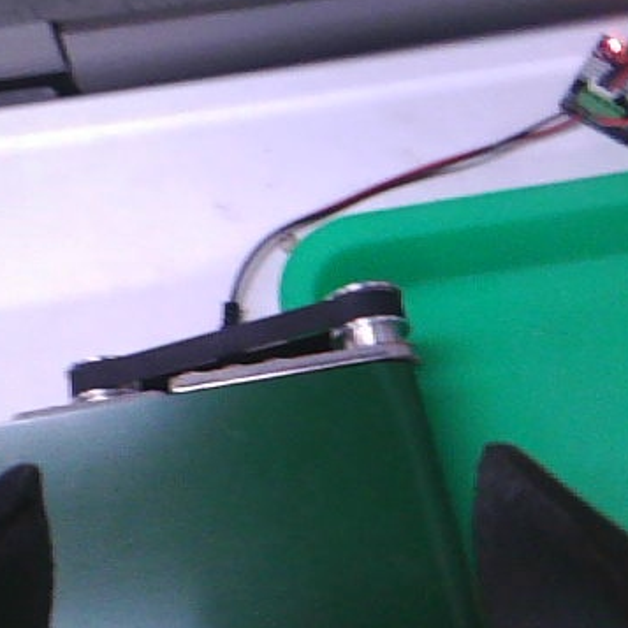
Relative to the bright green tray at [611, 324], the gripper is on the left.
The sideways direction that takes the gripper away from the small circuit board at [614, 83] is left.
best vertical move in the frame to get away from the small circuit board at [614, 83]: down
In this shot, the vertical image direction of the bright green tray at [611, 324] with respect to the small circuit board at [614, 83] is down.
